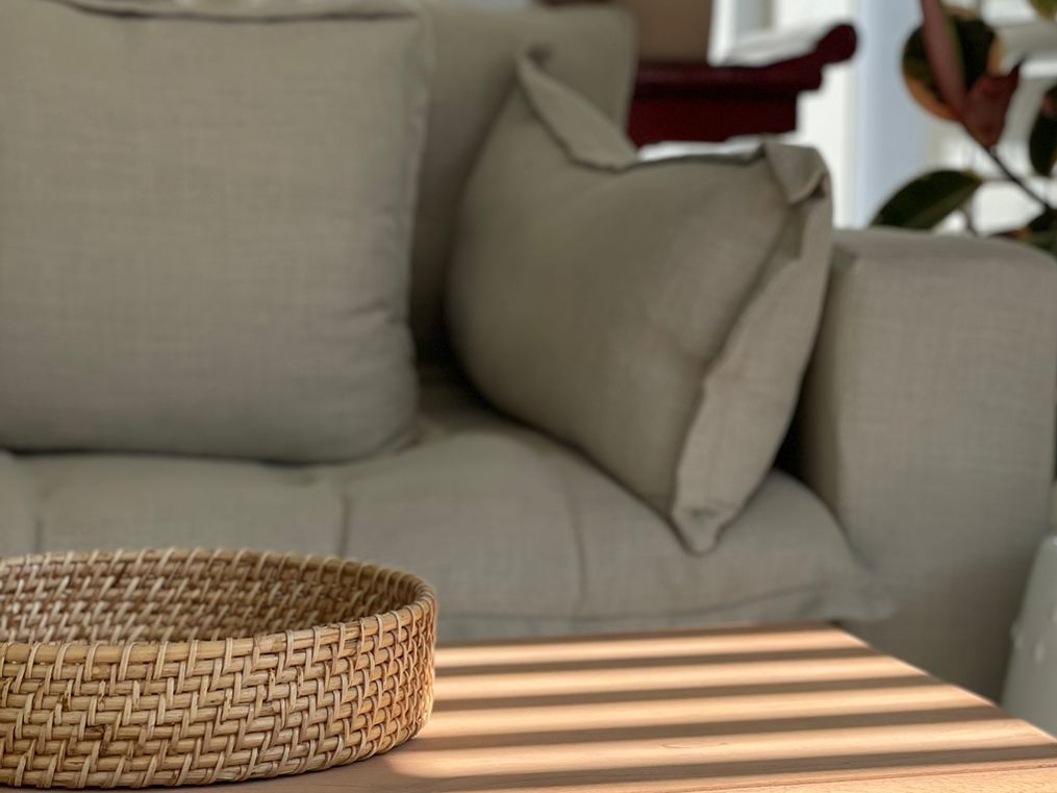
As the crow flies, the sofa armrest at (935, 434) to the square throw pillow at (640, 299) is one foot.
